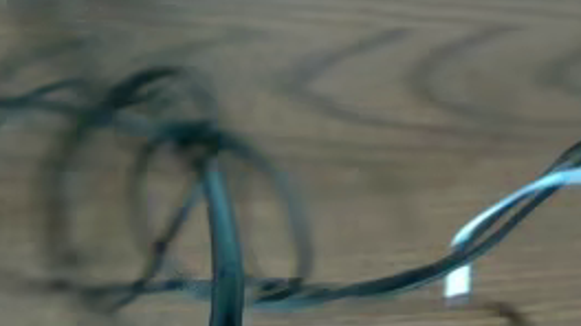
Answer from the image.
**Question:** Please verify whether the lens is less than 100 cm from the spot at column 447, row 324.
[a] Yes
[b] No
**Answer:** a

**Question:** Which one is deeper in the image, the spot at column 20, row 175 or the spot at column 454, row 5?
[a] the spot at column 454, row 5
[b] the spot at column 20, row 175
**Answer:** a

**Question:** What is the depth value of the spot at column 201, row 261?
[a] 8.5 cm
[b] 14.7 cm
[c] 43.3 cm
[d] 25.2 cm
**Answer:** c

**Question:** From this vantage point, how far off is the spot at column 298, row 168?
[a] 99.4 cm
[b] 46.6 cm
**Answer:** b

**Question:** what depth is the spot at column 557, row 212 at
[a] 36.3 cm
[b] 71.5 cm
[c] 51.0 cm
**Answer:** c

